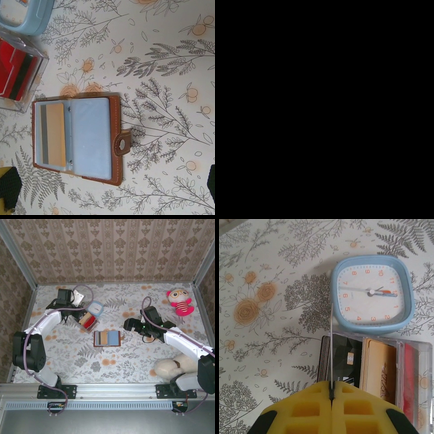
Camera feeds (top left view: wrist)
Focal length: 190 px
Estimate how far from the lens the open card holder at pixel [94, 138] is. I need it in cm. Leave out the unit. 23.3
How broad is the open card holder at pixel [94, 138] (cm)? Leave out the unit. 10.6
